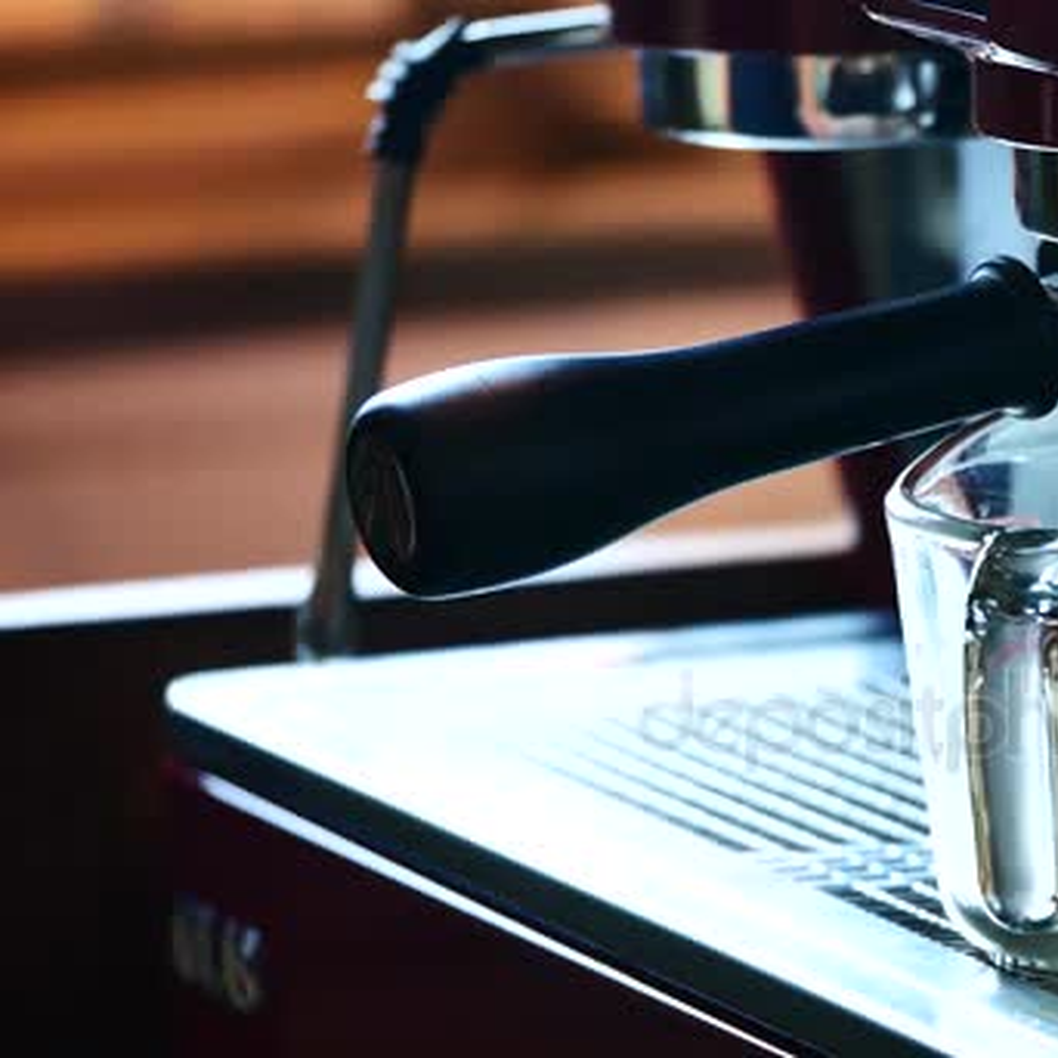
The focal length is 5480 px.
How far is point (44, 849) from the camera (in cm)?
134.4
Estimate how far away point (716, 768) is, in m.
1.153
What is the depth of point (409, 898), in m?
1.107
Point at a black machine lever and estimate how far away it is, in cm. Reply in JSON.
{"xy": [669, 428], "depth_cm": 90.7}
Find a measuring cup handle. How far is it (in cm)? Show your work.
Position in the image: (1019, 728)
Endpoints: (1019, 533), (1022, 926)
Size in the image = sqrt((1022 - 1019)^2 + (926 - 533)^2) = 393 px
Physical size: about 6.8 cm
Distance from the camera = focal length * physical size / size in the image = 5480 * 6.8 / 393 = 94.8 cm
